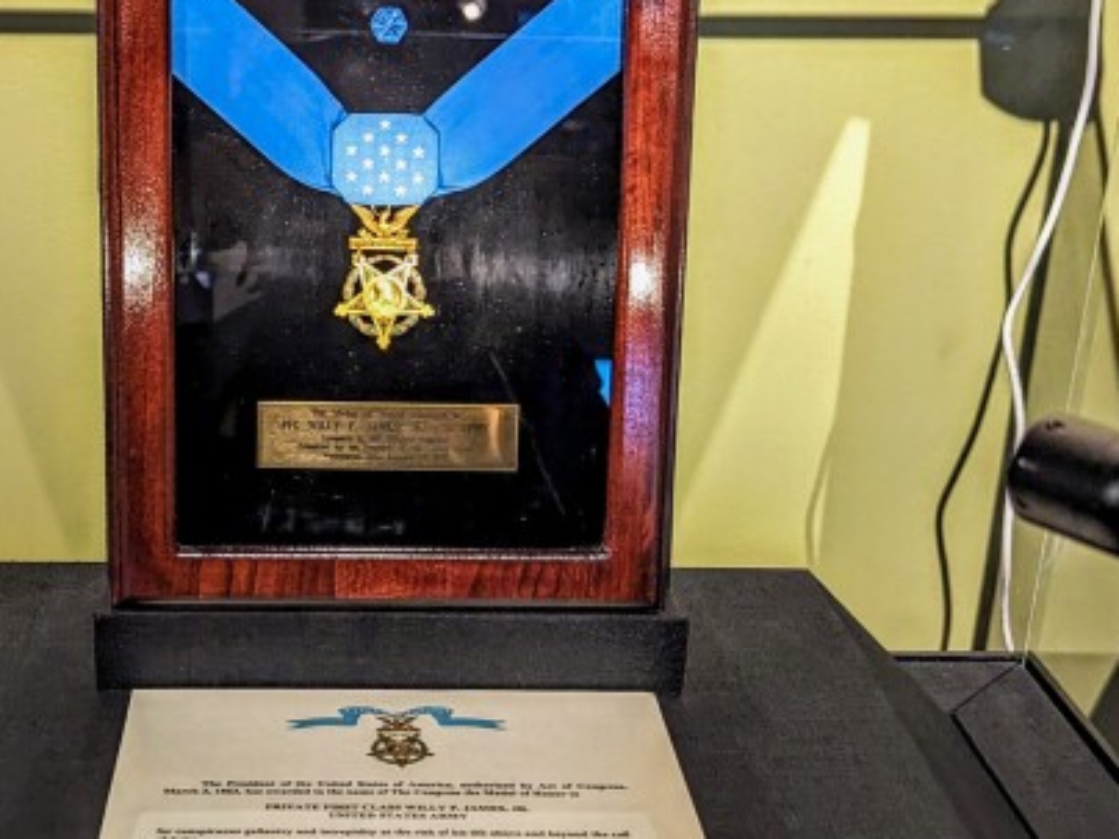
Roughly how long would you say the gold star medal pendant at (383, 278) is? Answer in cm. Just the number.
5.5

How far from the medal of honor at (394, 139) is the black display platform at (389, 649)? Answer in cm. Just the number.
20.1

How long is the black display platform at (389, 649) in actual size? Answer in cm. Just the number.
23.7

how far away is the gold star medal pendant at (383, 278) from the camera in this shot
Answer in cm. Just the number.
84.2

